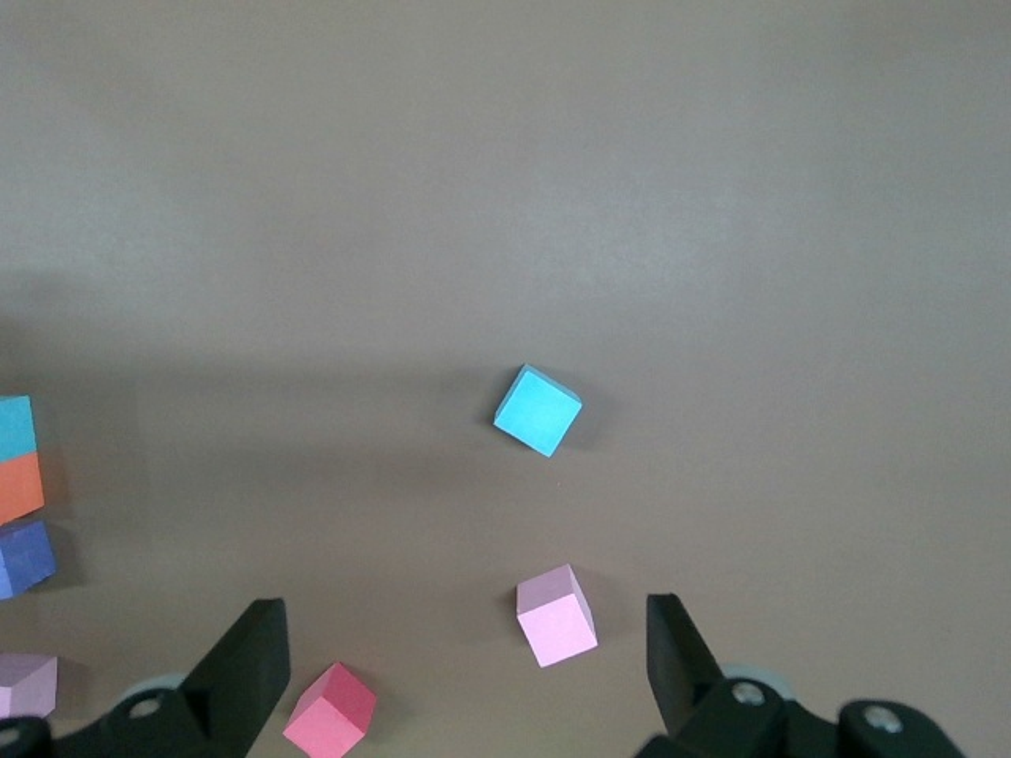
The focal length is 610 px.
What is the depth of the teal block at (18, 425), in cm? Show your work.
Real size ~ 6.0 cm
Endpoints: (18, 397), (18, 457)
Size in the image = 457 - 397 = 60 px
Depth = focal length * real size / size in the image = 610 * 6.0 / 60 = 61.0 cm
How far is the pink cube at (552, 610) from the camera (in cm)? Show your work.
Real size ~ 8.0 cm
Endpoints: (538, 577), (571, 656)
Size in the image = sqrt((571 - 538)**2 + (656 - 577)**2) = 86 px
Depth = focal length * real size / size in the image = 610 * 8.0 / 86 = 56.7 cm
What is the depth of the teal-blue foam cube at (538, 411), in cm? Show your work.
Real size ~ 6.3 cm
Endpoints: (508, 393), (567, 428)
Size in the image = sqrt((567 - 508)**2 + (428 - 393)**2) = 69 px
Depth = focal length * real size / size in the image = 610 * 6.3 / 69 = 55.7 cm
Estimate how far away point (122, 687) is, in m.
0.660
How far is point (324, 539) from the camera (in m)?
0.636
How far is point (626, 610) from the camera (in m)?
0.644
